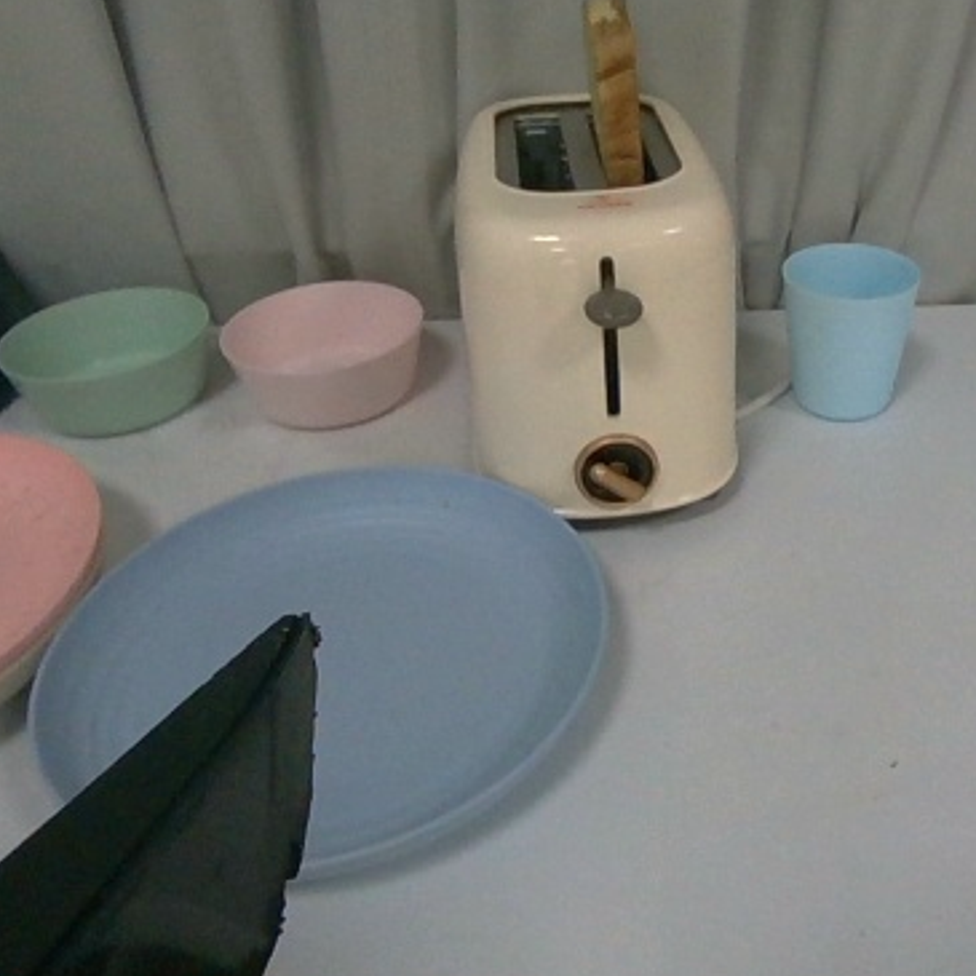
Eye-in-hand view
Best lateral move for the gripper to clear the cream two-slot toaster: right.
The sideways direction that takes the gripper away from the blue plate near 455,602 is right.
